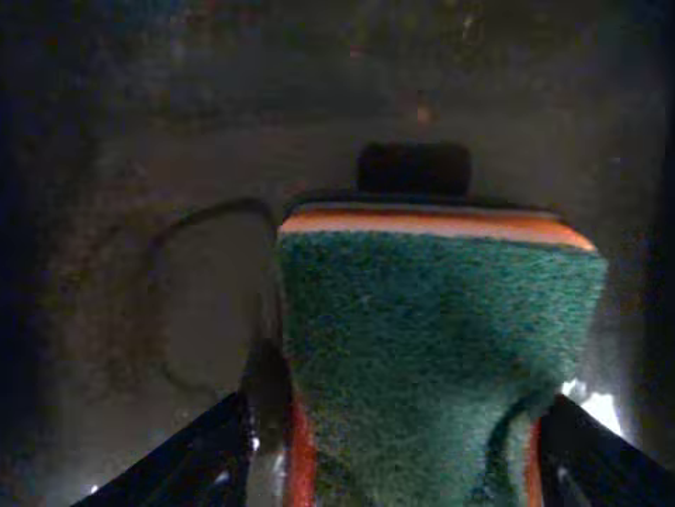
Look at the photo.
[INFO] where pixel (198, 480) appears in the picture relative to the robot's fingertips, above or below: below
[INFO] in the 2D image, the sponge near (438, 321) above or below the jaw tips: above
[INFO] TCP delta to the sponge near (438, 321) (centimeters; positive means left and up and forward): (-0.8, +2.7, -0.5)
